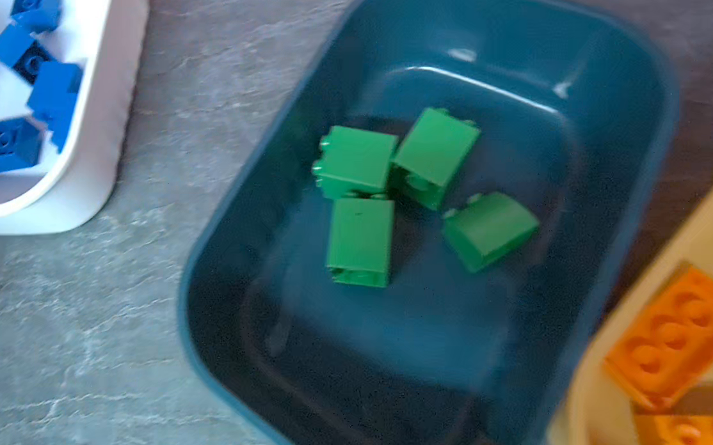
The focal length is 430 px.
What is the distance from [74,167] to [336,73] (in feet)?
0.555

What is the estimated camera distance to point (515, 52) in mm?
273

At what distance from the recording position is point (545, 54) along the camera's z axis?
0.265 meters

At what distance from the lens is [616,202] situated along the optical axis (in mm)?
219

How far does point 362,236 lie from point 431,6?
0.441 ft

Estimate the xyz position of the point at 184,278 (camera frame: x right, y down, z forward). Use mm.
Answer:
(-85, 26, 199)

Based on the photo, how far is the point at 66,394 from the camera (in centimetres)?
24.4

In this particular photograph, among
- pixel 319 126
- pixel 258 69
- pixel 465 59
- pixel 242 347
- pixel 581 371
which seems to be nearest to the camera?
pixel 581 371

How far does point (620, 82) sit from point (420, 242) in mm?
122

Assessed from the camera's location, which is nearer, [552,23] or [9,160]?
[552,23]

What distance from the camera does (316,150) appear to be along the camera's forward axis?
10.85 inches

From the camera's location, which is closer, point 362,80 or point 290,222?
point 290,222

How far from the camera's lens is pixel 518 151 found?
0.284 meters

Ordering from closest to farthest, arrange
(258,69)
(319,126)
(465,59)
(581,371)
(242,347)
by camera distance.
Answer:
(581,371) < (242,347) < (319,126) < (465,59) < (258,69)

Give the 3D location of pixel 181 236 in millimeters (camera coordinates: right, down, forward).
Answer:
(-121, 9, 279)

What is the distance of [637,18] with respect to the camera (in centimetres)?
31.8

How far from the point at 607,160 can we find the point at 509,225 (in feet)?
0.210

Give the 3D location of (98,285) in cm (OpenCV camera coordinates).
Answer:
(-17.8, 4.1, 26.8)

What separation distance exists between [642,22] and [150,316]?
0.361 meters

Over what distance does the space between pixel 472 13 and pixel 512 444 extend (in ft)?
0.686

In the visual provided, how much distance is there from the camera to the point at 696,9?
31.7cm

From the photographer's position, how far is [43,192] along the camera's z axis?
0.222 meters

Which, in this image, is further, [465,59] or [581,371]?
[465,59]
